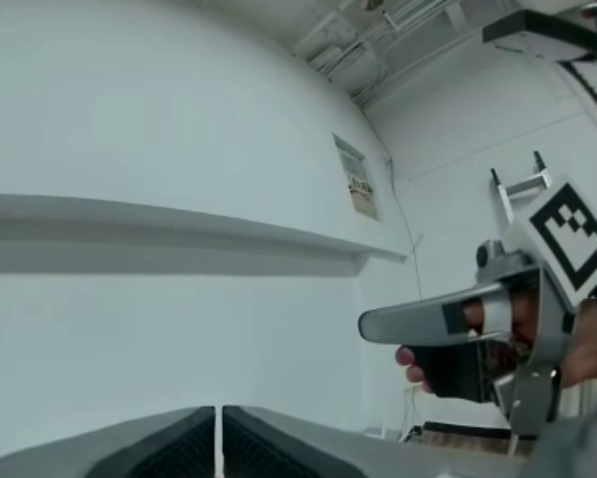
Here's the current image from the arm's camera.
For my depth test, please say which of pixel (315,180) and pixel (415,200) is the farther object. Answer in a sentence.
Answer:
Between pixel (315,180) and pixel (415,200), the object deeper in the scene is pixel (415,200).
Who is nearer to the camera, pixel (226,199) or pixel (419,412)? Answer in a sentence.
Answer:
Pixel (226,199) and pixel (419,412) differ in depth, and the closer of them is pixel (226,199).
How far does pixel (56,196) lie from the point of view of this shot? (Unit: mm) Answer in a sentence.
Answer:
The distance between the lens and pixel (56,196) is 371 millimeters.
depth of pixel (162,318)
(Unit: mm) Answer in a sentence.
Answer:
From the viewpoint of this photo, pixel (162,318) is 604 millimeters away.
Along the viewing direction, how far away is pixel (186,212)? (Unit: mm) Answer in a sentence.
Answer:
In this image, the depth of pixel (186,212) is roughly 629 millimeters.
